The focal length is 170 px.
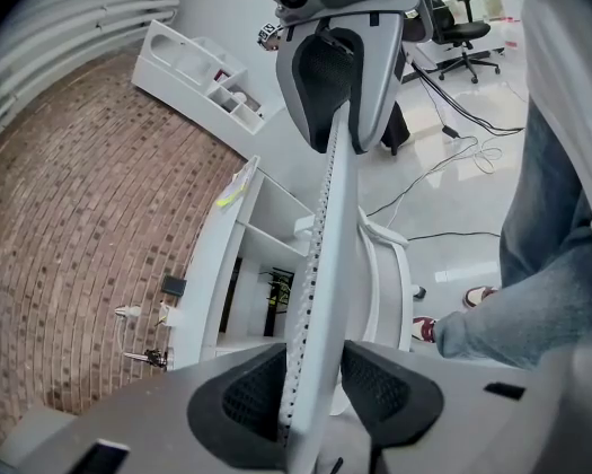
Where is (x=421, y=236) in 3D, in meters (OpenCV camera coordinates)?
(0.658, -0.015, 0.767)

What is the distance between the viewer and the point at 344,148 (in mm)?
101

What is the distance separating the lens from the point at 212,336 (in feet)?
1.668

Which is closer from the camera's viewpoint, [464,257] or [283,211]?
[464,257]

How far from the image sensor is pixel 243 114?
1.290m

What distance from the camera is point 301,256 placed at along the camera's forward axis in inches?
38.20

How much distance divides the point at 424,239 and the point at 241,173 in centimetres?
99.1

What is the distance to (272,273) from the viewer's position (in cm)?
131.9

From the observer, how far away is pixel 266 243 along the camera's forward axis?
0.865 metres

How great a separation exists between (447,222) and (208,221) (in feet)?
4.495

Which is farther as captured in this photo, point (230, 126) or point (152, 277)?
point (230, 126)

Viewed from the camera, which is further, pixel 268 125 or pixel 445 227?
pixel 268 125

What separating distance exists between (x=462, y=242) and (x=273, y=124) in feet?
4.742

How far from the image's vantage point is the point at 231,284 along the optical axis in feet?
3.680

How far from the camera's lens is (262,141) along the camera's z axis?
1.337 meters

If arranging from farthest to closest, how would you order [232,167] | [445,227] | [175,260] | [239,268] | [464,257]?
1. [232,167]
2. [239,268]
3. [175,260]
4. [445,227]
5. [464,257]

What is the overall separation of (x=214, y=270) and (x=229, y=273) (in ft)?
0.204

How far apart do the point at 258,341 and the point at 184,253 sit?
71.5 centimetres

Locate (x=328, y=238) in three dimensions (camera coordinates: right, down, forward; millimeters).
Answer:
(15, 1, 78)

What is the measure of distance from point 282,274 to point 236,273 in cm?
36.9

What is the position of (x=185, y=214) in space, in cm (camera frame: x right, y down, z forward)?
(-74.6, -15.9, 105.4)

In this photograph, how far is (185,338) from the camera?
1.839ft

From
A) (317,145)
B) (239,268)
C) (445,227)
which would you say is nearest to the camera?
(317,145)
